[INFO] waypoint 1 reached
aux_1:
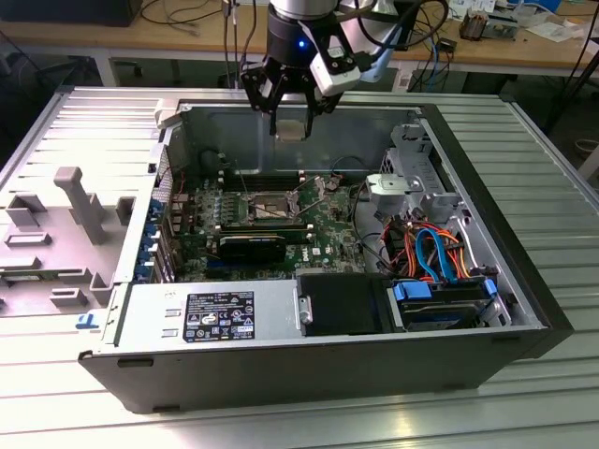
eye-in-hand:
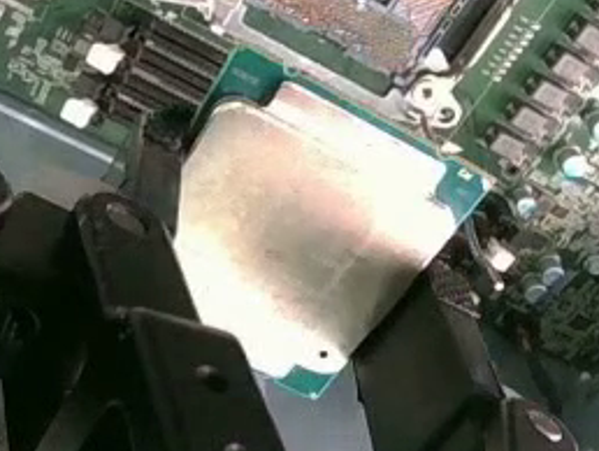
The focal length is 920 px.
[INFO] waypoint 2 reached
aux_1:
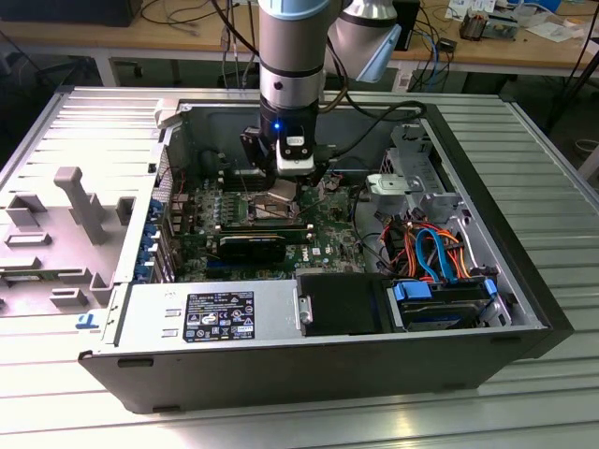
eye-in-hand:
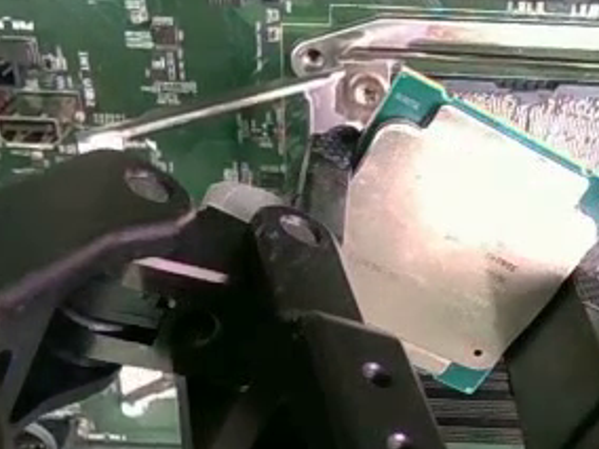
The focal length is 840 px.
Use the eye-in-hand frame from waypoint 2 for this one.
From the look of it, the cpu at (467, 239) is 146 mm from the camera.
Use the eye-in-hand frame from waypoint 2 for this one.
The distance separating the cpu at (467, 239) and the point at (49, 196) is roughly 74 mm.
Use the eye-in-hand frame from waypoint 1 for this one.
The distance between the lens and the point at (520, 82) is 302 mm.
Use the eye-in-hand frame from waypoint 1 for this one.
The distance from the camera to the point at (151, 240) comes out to 112 mm.
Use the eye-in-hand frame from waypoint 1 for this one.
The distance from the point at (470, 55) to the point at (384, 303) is 154 mm.
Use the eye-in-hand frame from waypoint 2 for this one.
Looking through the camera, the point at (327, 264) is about 115 mm away.
